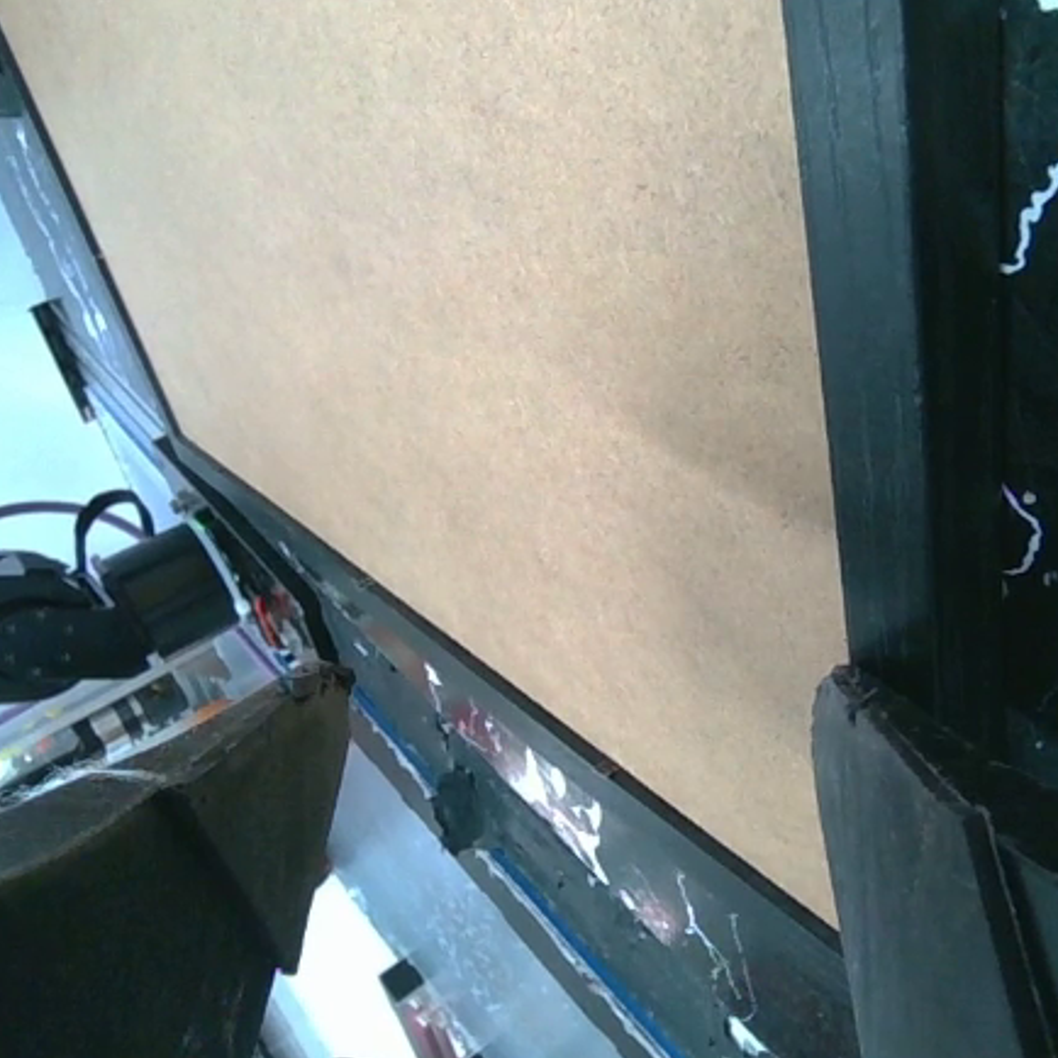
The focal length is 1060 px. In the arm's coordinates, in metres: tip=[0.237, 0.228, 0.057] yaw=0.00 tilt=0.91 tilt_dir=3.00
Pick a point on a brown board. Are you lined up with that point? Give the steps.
Brown board: at (435, 171)
Where the gripper would land if lowered straight down: (759, 571)
Offset right in the image ≈ -0.085 m
Offset up in the image ≈ 0.036 m
Image right, in the arm's axes = (cos(yaw), sin(yaw)) = (cos(0.00), sin(0.00)) = (1.000, 0.000)
Image up, in the arm's axes = (-sin(yaw), cos(yaw)) = (0.000, 1.000)
Move = offset right · image right + offset up · image up = -0.085 · (1.000, 0.000) + 0.036 · (0.000, 1.000) = (-0.085, 0.036) m
New position = tip + move = (0.237, 0.228) + (-0.085, 0.036) = (0.152, 0.264) m
Distance to move = √((-0.085)² + 0.036²) = 0.092 m
Lined up (within 0.02 m)? 0.092 ≥ 0.02, so no
